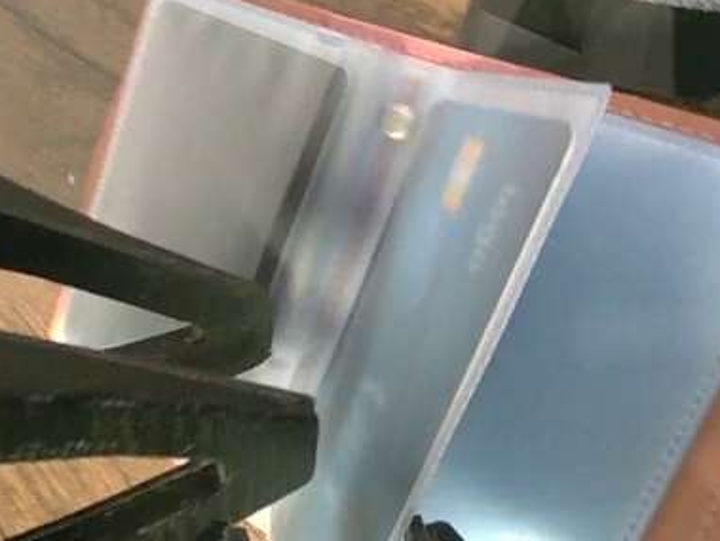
Which is more close to camera, pixel (441, 464) or pixel (56, 433)?
A) pixel (56, 433)
B) pixel (441, 464)
A)
From the camera's point of view, which is nearer: pixel (403, 37) or pixel (548, 407)?
A) pixel (548, 407)
B) pixel (403, 37)
A)
Camera-to-pixel (232, 143) range?
A) 16.2 cm
B) 11.5 cm
C) 5.8 cm
D) 8.2 cm
A)
Pixel (208, 14) is less than 30 cm from camera, true?
A) No
B) Yes
B)
In this picture, how far from the camera is pixel (639, 361)?
A) 10.9 cm
B) 77.4 cm
C) 20.9 cm
D) 40.2 cm
A)
Give an estimate of the distance between pixel (639, 361) and pixel (441, 464).
A) 3.7 cm
B) 1.0 cm
C) 1.6 cm
D) 2.4 cm
A)
